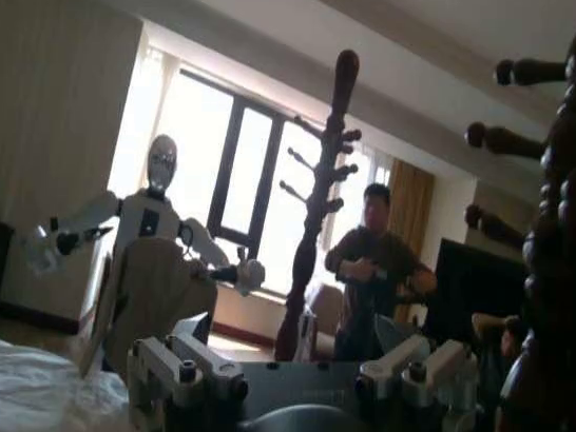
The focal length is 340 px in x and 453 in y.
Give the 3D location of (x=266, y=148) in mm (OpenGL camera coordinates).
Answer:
(-283, 657, -4402)

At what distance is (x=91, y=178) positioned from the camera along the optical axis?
9.674ft

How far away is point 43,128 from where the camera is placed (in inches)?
111.65

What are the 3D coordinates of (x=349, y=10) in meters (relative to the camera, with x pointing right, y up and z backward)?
(0.434, 1.094, -2.426)

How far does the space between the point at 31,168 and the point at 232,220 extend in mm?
2122

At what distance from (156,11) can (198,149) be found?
1.424 m

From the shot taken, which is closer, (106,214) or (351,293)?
(106,214)

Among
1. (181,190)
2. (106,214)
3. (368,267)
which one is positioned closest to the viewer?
(106,214)

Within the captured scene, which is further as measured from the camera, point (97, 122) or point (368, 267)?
point (97, 122)

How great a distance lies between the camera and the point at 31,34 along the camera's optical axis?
109.70 inches

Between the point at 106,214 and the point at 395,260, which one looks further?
the point at 395,260

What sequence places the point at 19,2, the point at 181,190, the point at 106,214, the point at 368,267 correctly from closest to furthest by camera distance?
1. the point at 106,214
2. the point at 368,267
3. the point at 19,2
4. the point at 181,190

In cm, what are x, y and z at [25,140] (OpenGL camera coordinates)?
(-223.4, 48.2, -279.2)

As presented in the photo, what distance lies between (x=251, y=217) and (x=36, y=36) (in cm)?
255.9

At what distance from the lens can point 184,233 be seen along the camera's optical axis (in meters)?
1.791

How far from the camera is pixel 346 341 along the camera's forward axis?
2.528 meters

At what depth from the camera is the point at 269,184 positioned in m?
4.408

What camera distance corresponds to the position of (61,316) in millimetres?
2906

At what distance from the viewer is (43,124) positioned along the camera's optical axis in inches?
111.64

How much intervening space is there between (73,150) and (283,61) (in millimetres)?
1983

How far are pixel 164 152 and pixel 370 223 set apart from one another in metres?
1.495

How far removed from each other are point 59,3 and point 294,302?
304.0 centimetres

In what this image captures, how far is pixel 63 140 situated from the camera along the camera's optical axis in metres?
2.882
